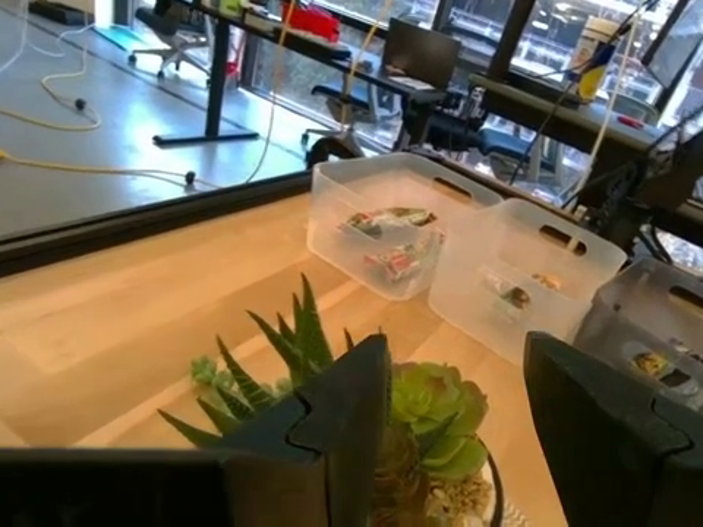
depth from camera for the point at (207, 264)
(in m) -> 0.41 m or so.
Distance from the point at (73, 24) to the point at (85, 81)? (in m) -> About 1.13 m.
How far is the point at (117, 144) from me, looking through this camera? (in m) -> 2.46 m.
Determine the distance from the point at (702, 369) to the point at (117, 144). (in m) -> That's roughly 2.65 m.
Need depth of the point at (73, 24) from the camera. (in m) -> Depth: 3.84 m.
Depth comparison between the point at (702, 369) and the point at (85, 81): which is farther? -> That's the point at (85, 81).
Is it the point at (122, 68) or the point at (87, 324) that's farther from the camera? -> The point at (122, 68).
